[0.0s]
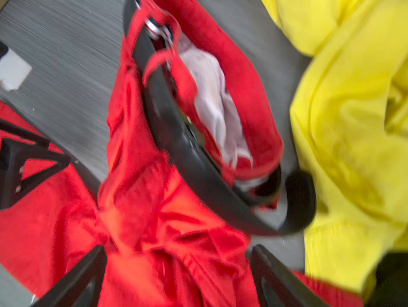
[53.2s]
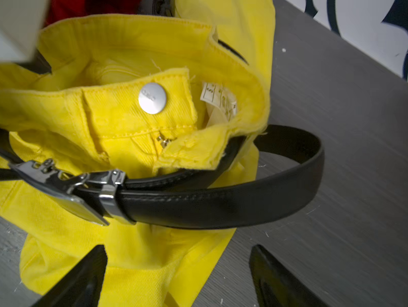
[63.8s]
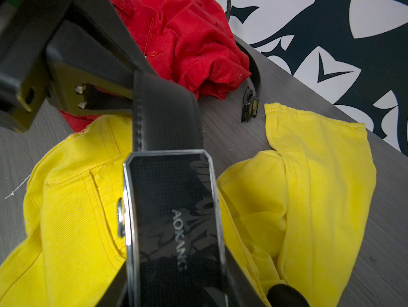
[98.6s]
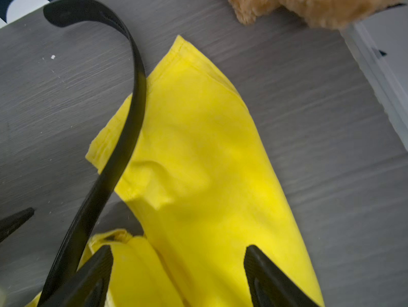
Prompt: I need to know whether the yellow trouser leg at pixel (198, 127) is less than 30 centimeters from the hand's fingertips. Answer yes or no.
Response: Yes.

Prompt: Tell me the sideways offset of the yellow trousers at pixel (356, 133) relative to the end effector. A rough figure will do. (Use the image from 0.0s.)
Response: Right by 20 centimeters.

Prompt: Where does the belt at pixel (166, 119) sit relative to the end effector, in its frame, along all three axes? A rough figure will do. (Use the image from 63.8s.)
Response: Left by 1 centimeter, up by 7 centimeters, forward by 2 centimeters.

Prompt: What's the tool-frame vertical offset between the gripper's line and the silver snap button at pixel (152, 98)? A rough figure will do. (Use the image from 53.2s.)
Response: Up by 7 centimeters.

